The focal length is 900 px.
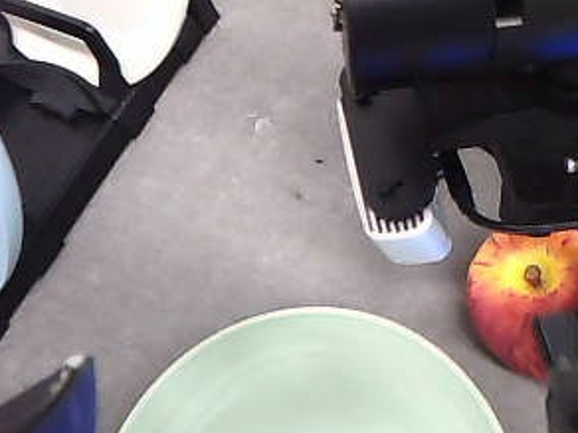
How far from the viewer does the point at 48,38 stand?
1.807 feet

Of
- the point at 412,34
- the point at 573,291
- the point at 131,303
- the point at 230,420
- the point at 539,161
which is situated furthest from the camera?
the point at 131,303

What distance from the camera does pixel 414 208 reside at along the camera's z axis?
0.986 ft

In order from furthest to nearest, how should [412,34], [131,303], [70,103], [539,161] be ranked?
[70,103]
[131,303]
[539,161]
[412,34]

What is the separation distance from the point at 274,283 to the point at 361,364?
0.228ft

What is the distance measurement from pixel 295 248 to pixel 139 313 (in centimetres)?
9.4

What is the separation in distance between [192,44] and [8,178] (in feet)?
0.579

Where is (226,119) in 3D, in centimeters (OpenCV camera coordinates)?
(-3.7, -5.8, 54.1)

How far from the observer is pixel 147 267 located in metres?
0.512

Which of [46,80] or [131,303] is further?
[46,80]

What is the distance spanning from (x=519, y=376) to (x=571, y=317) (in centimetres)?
8.5

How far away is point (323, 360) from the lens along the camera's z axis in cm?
45.2

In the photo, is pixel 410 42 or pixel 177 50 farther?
pixel 177 50

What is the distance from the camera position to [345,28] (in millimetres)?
250

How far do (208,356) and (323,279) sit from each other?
7.2 cm

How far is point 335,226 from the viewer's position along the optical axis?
48.7 centimetres

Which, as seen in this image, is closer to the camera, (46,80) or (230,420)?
(230,420)

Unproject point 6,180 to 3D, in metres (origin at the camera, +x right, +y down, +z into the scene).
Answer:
(-0.134, -0.017, 0.435)

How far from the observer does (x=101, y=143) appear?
1.760 feet

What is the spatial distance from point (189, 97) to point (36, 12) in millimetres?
100

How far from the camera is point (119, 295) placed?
0.510 metres

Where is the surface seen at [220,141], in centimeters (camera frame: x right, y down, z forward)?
(-4.0, -4.5, 53.4)

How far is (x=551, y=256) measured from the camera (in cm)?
37.8
